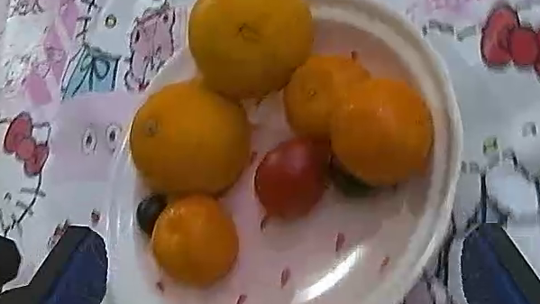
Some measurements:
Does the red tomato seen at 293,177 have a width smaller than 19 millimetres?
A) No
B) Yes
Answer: A
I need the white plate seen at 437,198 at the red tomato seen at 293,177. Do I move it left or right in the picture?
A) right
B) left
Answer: B
